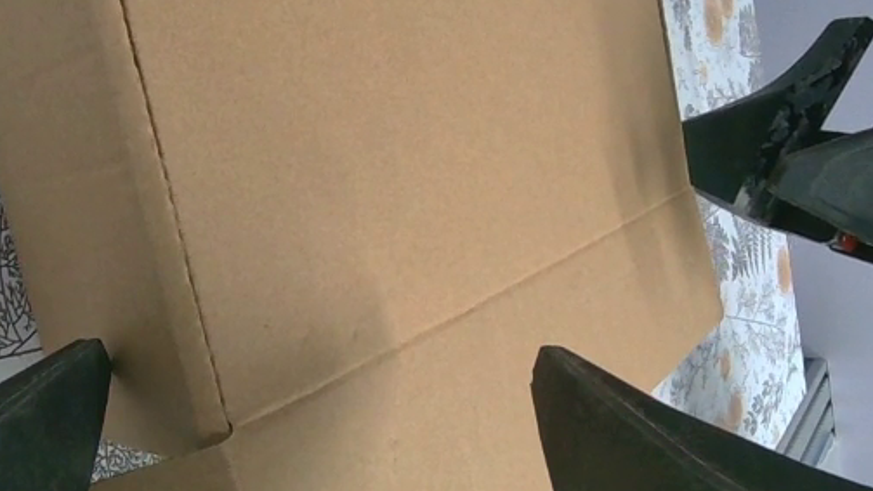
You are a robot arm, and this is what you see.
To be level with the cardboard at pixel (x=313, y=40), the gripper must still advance 6cm.
